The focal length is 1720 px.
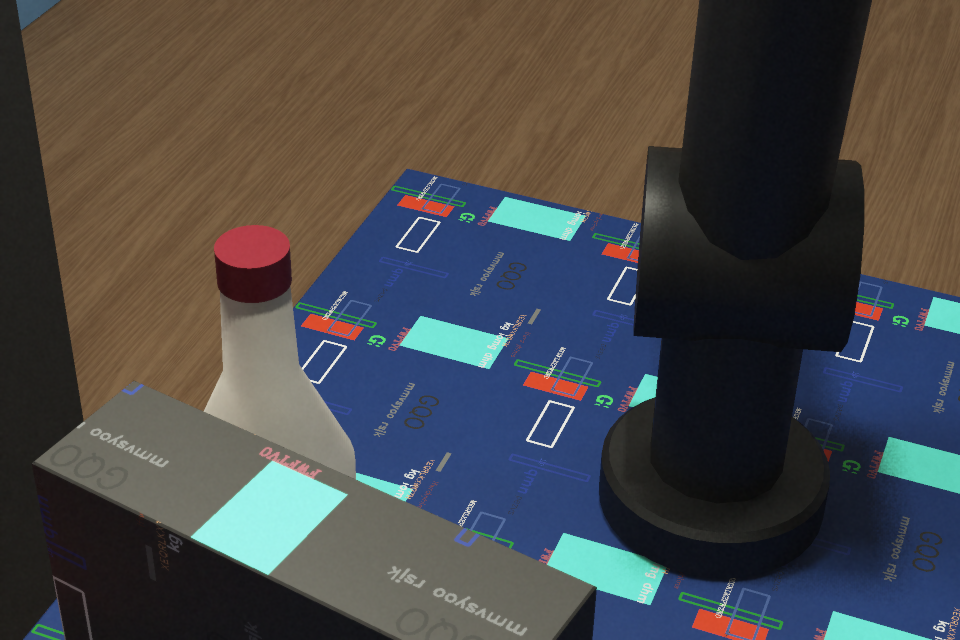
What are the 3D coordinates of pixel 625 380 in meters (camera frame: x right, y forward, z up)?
(0.093, 1.097, -0.039)

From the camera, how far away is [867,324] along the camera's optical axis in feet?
3.77

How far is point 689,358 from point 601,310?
24.9 centimetres

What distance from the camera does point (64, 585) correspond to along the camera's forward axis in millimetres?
641

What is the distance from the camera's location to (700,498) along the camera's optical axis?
960mm

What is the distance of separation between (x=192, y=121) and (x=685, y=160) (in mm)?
1789

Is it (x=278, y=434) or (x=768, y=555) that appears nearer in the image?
(x=278, y=434)

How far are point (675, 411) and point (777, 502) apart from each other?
8.2cm

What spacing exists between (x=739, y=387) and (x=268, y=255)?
322 millimetres

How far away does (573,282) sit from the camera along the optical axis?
1181mm

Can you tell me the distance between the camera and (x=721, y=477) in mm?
946

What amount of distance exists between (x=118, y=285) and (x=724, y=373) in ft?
4.72

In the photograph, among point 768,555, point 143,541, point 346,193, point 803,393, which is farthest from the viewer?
point 346,193

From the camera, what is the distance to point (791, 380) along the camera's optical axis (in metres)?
0.93

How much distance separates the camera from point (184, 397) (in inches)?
80.28

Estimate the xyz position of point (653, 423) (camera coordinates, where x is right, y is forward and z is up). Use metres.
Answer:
(0.098, 0.977, -0.059)

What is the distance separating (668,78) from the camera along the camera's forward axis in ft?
8.75

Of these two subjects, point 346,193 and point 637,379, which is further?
point 346,193

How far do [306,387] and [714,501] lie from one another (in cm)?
31.6

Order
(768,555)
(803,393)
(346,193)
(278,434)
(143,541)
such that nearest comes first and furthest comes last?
(143,541) < (278,434) < (768,555) < (803,393) < (346,193)

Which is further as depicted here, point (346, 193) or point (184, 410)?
point (346, 193)

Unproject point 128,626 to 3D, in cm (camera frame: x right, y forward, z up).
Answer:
(-12.9, 63.2, -11.2)

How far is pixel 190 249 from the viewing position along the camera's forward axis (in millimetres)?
2280
